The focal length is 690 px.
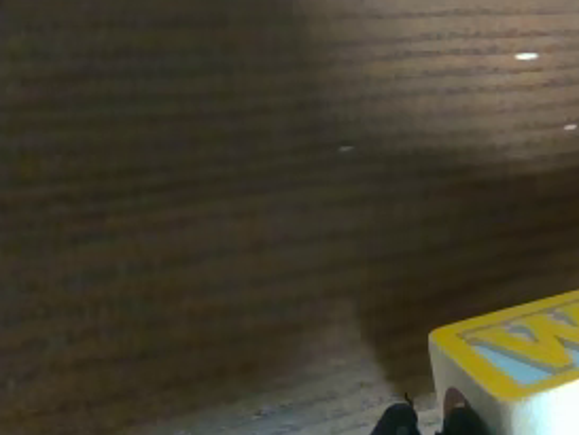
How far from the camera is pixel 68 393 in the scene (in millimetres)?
115

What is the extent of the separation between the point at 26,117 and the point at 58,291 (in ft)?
0.088

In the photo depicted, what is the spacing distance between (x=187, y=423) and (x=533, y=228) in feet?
0.245

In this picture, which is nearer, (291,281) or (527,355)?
(527,355)

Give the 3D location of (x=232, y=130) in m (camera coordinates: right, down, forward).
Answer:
(-0.009, -0.015, 0.121)

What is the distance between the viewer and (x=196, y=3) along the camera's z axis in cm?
12.0

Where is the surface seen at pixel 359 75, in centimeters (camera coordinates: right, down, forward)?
(1.3, -2.6, 12.6)

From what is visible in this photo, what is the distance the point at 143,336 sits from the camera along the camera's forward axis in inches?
4.63

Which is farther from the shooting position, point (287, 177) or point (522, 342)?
point (287, 177)

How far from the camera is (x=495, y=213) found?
13.3 cm

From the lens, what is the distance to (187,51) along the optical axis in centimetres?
11.9

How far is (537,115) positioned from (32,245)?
9.5 cm

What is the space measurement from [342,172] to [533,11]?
5.4 centimetres

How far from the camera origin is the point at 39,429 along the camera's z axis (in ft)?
0.375

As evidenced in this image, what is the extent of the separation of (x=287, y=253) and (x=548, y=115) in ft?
0.202

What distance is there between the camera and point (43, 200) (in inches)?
4.50

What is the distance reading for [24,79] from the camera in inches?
4.48

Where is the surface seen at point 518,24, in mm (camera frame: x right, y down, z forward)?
(47, -40, 135)

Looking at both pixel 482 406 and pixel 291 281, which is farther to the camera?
pixel 291 281

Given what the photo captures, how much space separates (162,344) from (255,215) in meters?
0.026

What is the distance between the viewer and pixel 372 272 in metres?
0.127
